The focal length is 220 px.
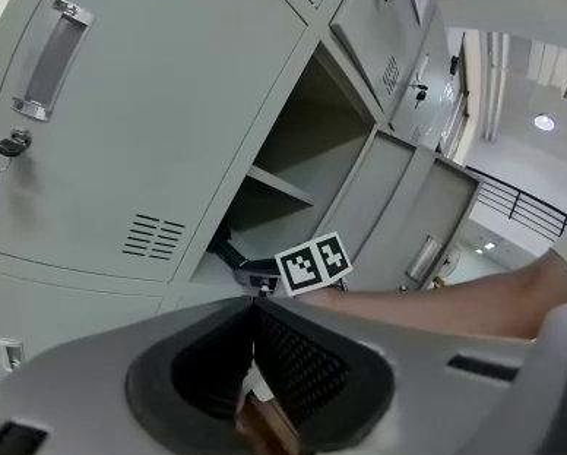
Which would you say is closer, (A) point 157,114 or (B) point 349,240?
(A) point 157,114

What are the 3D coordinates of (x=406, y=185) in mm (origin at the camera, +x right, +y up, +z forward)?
(253, 79, 425)

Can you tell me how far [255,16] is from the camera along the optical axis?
6.97 inches

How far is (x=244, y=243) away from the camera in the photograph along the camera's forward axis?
24.78 inches

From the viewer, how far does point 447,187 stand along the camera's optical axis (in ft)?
1.33

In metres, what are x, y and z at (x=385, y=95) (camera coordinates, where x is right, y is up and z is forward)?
(0.225, 0.268, 0.405)

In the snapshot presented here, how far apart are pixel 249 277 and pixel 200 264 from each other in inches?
3.89

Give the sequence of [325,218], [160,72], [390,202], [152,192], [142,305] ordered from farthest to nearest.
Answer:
[325,218] > [390,202] > [142,305] > [152,192] > [160,72]

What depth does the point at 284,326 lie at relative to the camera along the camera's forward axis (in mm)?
93

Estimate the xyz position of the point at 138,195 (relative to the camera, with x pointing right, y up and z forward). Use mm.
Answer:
(-159, 32, 208)

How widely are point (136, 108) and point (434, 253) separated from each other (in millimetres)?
545

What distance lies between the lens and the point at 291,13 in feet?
0.65

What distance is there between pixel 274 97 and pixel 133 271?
29.7 cm

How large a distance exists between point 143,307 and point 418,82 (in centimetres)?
78.4

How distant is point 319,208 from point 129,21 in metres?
0.48

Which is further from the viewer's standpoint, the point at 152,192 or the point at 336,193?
the point at 336,193

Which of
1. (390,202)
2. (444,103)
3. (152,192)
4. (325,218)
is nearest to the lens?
(152,192)

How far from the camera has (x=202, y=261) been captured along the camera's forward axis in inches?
16.14

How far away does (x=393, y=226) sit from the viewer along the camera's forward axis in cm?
43.9

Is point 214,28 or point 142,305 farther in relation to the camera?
point 142,305

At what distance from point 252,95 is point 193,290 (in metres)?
0.31

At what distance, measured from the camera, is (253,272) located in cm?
37.6

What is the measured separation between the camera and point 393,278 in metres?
0.45
